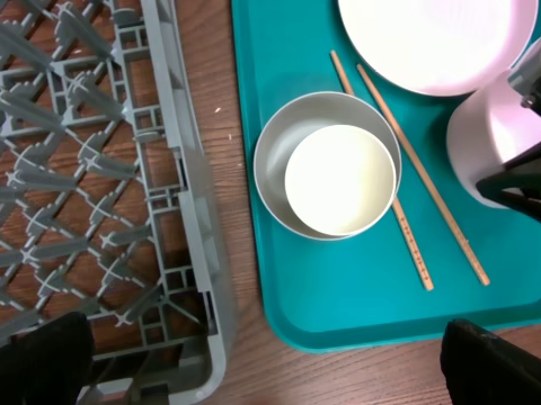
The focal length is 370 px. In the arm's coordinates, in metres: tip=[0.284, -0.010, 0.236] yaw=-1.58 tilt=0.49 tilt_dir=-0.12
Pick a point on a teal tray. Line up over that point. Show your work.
Teal tray: at (348, 299)
Where the gripper would land: (250, 247)
Error right in the image ≈ 0.092 m
Error up in the image ≈ -0.048 m
Image right, in the arm's axes = (cos(yaw), sin(yaw)) = (cos(-1.58), sin(-1.58)) = (-0.009, -1.000)
Image up, in the arm's axes = (-sin(yaw), cos(yaw)) = (1.000, -0.009)
Move = error right * image right + error up * image up = 0.092 * (-0.009, -1.000) + (-0.048) * (1.000, -0.009) = (-0.049, -0.092) m
Target = tip + move = (0.284, -0.010) + (-0.049, -0.092) = (0.235, -0.102) m
Distance to move = sqrt((-0.049)^2 + (-0.092)^2) = 0.104 m
Lined up before the move (within 0.02 m)? 0.104 >= 0.02, so no
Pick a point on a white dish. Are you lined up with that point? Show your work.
White dish: at (340, 185)
Where the gripper would land: (250, 247)
Error right in the image ≈ 0.061 m
Error up in the image ≈ 0.052 m
Image right, in the arm's axes = (cos(yaw), sin(yaw)) = (cos(-1.58), sin(-1.58)) = (-0.009, -1.000)
Image up, in the arm's axes = (-sin(yaw), cos(yaw)) = (1.000, -0.009)
Move = error right * image right + error up * image up = 0.061 * (-0.009, -1.000) + 0.052 * (1.000, -0.009) = (0.051, -0.061) m
Target = tip + move = (0.284, -0.010) + (0.051, -0.061) = (0.335, -0.071) m
Distance to move = sqrt(0.051^2 + (-0.061)^2) = 0.080 m
Lined up (within 0.02 m)? 0.080 >= 0.02, so no
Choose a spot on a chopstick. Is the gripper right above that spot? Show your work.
Chopstick: at (426, 279)
Where the gripper would land: (250, 247)
Error right in the image ≈ 0.165 m
Error up in the image ≈ -0.028 m
Image right, in the arm's axes = (cos(yaw), sin(yaw)) = (cos(-1.58), sin(-1.58)) = (-0.009, -1.000)
Image up, in the arm's axes = (-sin(yaw), cos(yaw)) = (1.000, -0.009)
Move = error right * image right + error up * image up = 0.165 * (-0.009, -1.000) + (-0.028) * (1.000, -0.009) = (-0.029, -0.165) m
Target = tip + move = (0.284, -0.010) + (-0.029, -0.165) = (0.255, -0.175) m
Distance to move = sqrt((-0.029)^2 + (-0.165)^2) = 0.168 m
Lined up (within 0.02 m)? 0.168 >= 0.02, so no
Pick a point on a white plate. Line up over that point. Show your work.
White plate: at (438, 45)
Where the gripper would land: (250, 247)
Error right in the image ≈ 0.174 m
Error up in the image ≈ 0.193 m
Image right, in the arm's axes = (cos(yaw), sin(yaw)) = (cos(-1.58), sin(-1.58)) = (-0.009, -1.000)
Image up, in the arm's axes = (-sin(yaw), cos(yaw)) = (1.000, -0.009)
Move = error right * image right + error up * image up = 0.174 * (-0.009, -1.000) + 0.193 * (1.000, -0.009) = (0.191, -0.176) m
Target = tip + move = (0.284, -0.010) + (0.191, -0.176) = (0.475, -0.186) m
Distance to move = sqrt(0.191^2 + (-0.176)^2) = 0.260 m
Lined up before the move (within 0.02 m)? 0.260 >= 0.02, so no
